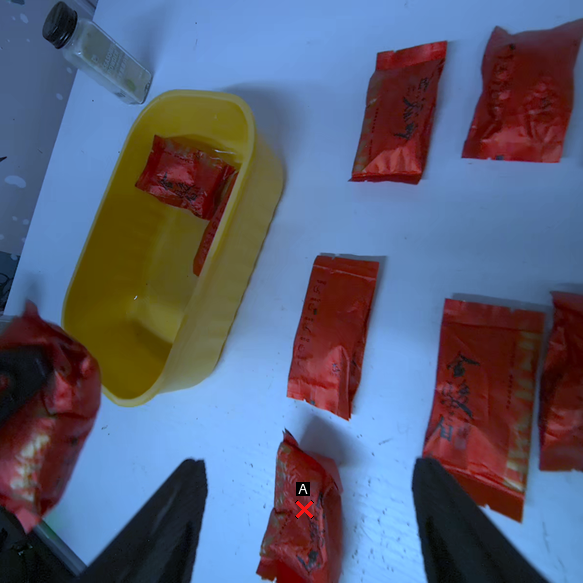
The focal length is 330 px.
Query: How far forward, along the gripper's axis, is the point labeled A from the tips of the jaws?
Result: About 6.6 cm along the axis.
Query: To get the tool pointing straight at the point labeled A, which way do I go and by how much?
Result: Roughly 0.2 cm to the left and 12.3 cm down.
